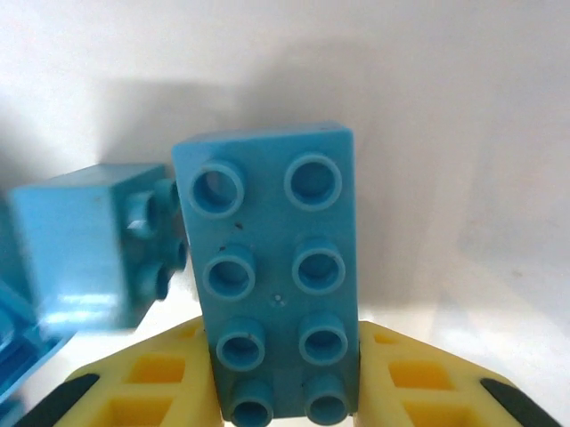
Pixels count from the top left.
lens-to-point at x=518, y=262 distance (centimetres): 10.1
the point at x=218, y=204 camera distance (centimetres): 6.3
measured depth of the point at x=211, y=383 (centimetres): 6.0
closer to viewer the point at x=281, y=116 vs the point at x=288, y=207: point at x=288, y=207
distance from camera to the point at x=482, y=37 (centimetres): 8.5
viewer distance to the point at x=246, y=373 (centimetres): 7.5
